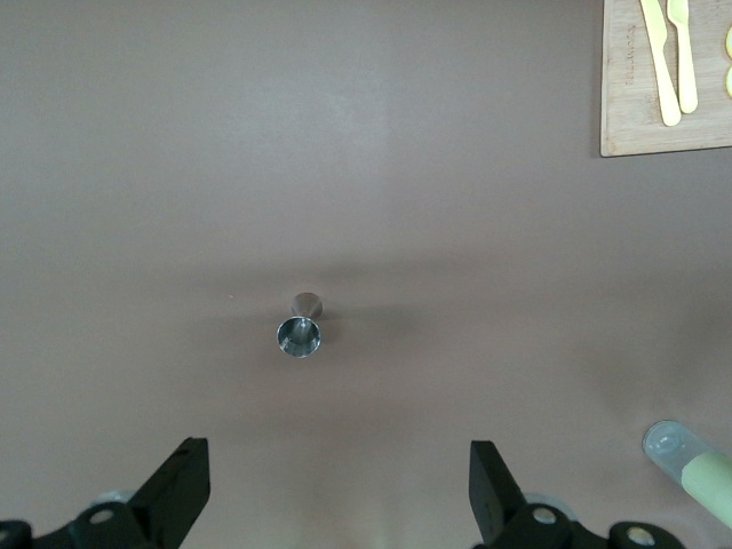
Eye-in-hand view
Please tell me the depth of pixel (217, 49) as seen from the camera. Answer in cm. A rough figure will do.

about 52 centimetres

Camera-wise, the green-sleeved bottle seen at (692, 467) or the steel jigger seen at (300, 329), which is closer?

the steel jigger

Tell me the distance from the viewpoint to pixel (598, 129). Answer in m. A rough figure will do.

about 0.57 metres

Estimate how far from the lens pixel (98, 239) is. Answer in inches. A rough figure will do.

about 22 inches

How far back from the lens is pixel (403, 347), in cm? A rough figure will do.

about 62 centimetres

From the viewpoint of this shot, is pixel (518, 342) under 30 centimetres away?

no

